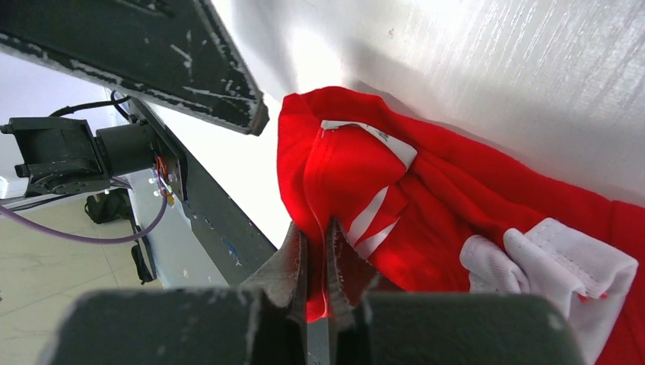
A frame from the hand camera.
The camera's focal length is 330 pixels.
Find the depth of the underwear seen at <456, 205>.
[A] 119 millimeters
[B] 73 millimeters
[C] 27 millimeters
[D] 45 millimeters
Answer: A
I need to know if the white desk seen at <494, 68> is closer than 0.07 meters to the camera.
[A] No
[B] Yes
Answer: A
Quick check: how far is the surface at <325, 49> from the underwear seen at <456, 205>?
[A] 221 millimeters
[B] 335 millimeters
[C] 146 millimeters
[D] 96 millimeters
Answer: D
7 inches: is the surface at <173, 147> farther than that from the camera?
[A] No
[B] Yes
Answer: B
